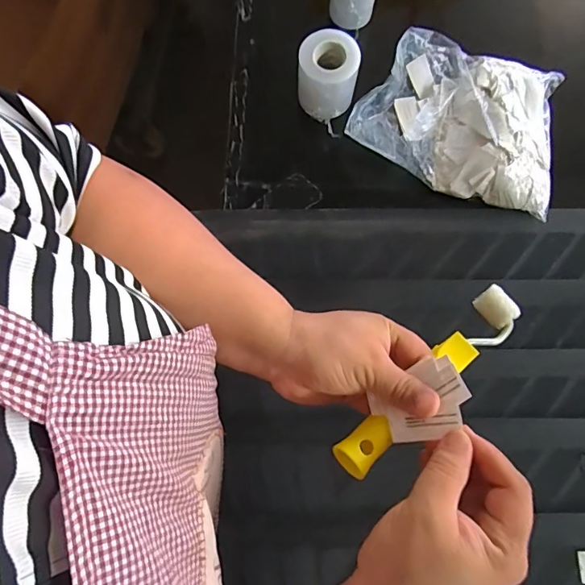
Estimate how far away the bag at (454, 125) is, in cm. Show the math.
Edges: (347, 119), (550, 187)
Physical size ~ 23.6 cm
Size in pixels = sqrt((550 - 347)**2 + (187 - 119)**2) = 214 px
Focal length ~ 450 px
Depth = focal length * physical size / size in pixels = 450 * 23.6 / 214 = 49.6 cm
